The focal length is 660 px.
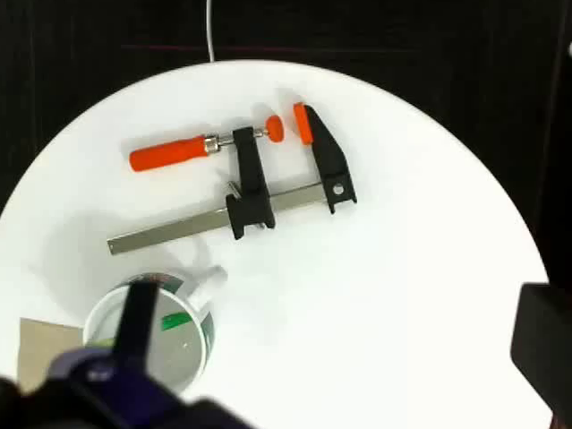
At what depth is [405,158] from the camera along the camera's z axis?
0.646 meters

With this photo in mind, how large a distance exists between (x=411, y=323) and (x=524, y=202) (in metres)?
0.742

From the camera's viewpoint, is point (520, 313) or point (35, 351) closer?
point (520, 313)

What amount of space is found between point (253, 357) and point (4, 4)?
3.406ft

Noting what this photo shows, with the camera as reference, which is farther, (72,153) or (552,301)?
(72,153)

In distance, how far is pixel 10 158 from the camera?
139.3 cm

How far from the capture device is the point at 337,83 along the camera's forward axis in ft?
2.089

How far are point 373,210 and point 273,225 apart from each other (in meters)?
0.099

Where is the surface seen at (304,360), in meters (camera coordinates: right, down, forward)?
(0.018, 0.152, 0.683)

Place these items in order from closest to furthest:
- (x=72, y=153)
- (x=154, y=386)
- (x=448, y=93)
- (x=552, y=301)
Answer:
1. (x=154, y=386)
2. (x=552, y=301)
3. (x=72, y=153)
4. (x=448, y=93)

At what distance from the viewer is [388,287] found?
670mm

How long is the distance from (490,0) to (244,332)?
2.907 ft

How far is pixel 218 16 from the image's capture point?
1307mm

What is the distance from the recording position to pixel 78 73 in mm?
1347

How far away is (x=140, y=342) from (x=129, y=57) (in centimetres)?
128.9

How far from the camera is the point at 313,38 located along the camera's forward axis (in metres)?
1.303

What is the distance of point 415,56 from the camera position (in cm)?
129.6

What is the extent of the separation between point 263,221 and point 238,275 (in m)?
0.066

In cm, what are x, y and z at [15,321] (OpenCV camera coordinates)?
(-29.8, 11.8, 69.4)

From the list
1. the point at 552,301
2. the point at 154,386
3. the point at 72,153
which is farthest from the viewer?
the point at 72,153

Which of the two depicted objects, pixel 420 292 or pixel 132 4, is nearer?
pixel 420 292

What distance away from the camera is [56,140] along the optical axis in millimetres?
647

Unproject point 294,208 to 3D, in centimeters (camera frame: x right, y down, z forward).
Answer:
(0.7, -0.6, 65.7)
